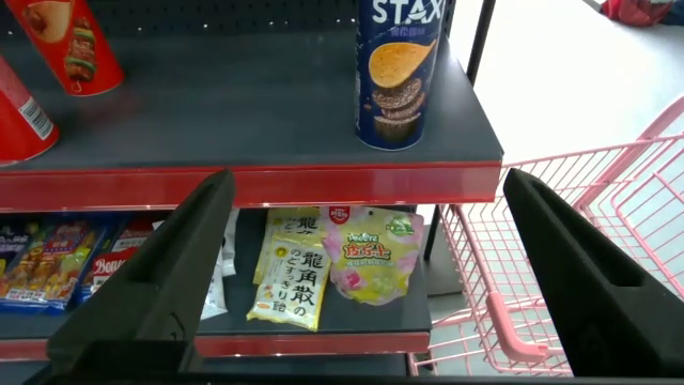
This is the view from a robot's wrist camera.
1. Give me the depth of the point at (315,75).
Approx. 43.2 cm.
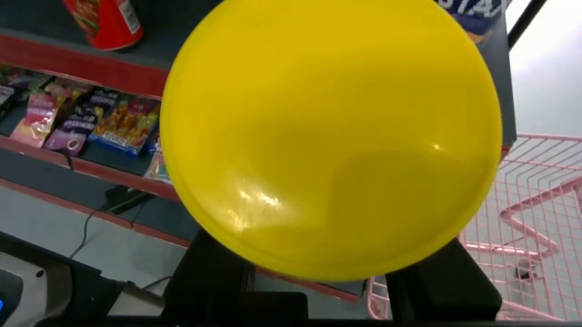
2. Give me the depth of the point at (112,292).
Approx. 31.8 cm.
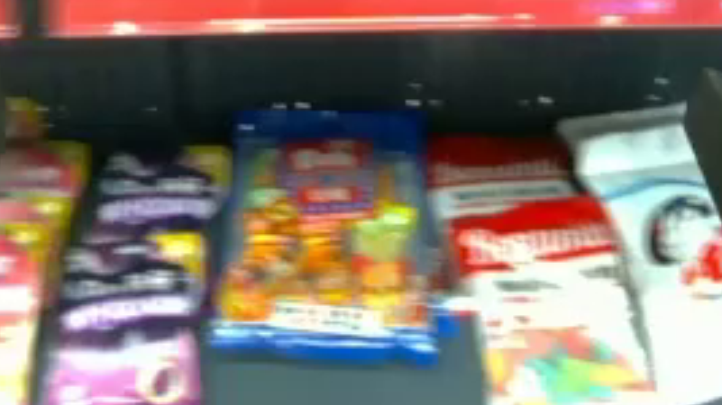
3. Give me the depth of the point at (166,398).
Approx. 62.2 cm.
